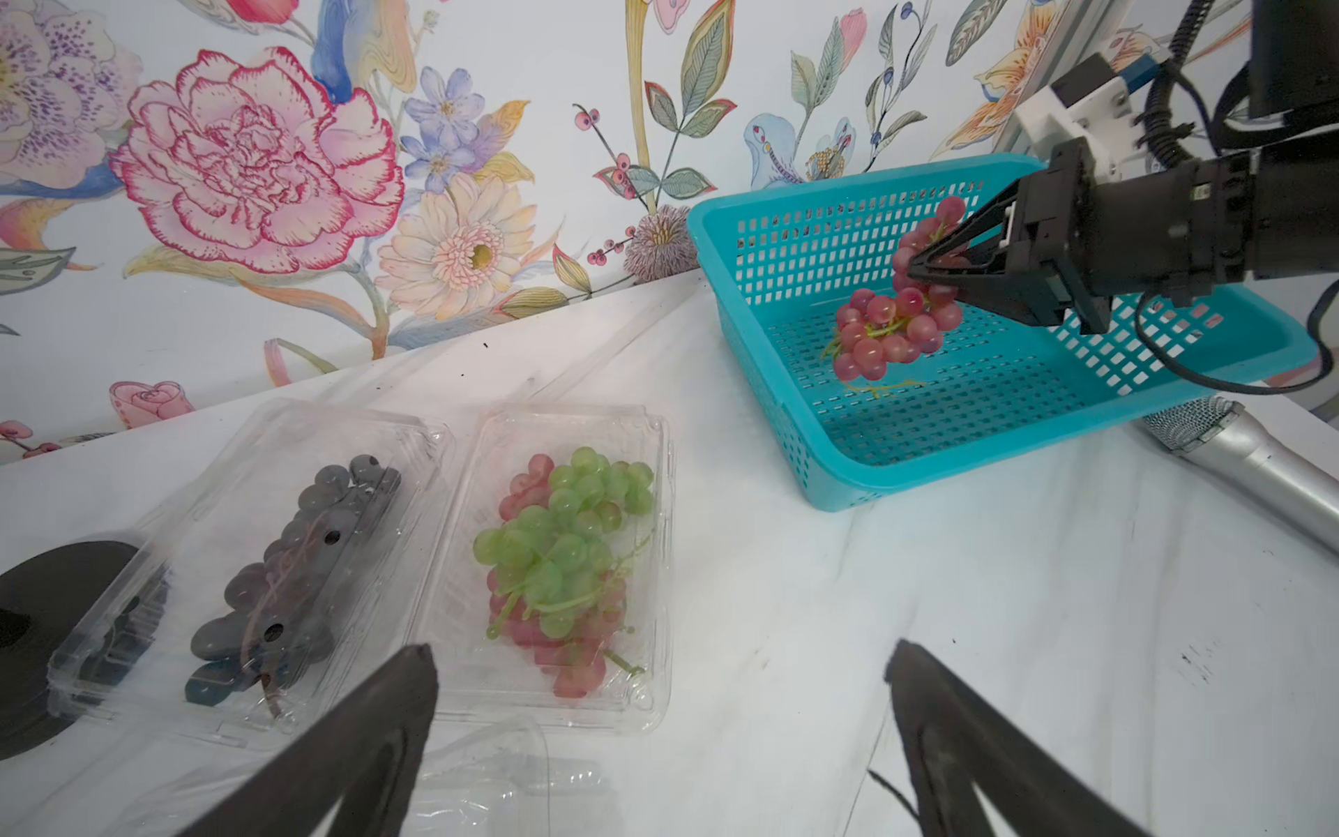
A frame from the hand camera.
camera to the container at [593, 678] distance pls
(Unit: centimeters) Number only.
25.6

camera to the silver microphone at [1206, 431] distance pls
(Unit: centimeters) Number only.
33.6

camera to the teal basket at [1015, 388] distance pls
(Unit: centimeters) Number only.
40.0

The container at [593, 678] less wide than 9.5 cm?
No

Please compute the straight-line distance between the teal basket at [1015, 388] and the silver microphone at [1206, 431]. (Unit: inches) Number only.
4.5

